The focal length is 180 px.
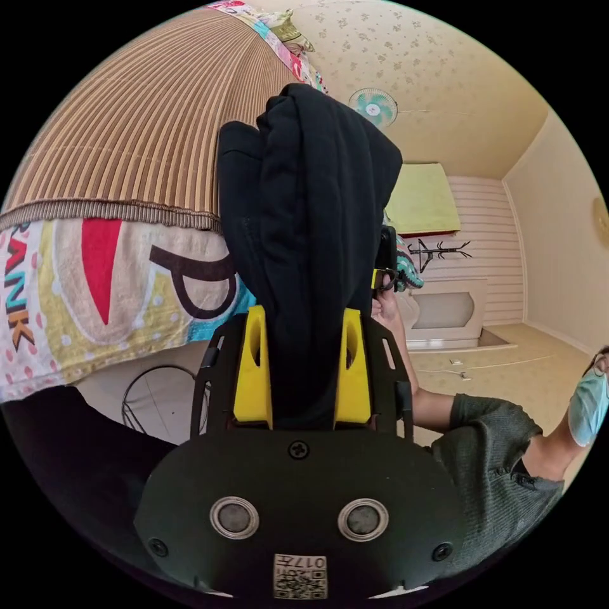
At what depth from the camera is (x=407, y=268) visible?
727 millimetres

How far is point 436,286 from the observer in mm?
1929

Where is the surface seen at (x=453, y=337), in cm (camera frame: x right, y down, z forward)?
(205.3, 35.7, 200.4)

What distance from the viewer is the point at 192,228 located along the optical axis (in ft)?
0.38

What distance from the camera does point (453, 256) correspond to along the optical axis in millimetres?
1798

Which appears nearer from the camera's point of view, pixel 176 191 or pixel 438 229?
pixel 176 191

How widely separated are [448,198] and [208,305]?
103.65 inches

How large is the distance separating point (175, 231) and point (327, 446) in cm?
15.6

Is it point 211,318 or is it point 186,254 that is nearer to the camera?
point 186,254

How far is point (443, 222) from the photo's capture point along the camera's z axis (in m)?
1.60

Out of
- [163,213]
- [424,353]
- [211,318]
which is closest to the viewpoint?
[163,213]

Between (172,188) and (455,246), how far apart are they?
2.74 metres

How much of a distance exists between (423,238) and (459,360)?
1.53m

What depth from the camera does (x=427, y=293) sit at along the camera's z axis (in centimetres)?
199.8

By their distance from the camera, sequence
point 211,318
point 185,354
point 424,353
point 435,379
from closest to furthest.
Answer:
point 211,318 → point 185,354 → point 435,379 → point 424,353

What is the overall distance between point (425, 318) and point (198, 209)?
2.62m

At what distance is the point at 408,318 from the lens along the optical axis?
2.20 metres

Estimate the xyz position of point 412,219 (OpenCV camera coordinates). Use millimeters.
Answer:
(1231, -1070, 1715)

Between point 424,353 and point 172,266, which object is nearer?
point 172,266

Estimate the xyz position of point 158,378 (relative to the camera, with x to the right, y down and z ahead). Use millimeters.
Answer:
(-628, 282, 571)

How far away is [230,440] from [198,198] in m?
0.16

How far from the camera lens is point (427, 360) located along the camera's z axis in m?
1.37

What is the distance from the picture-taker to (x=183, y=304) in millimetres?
125
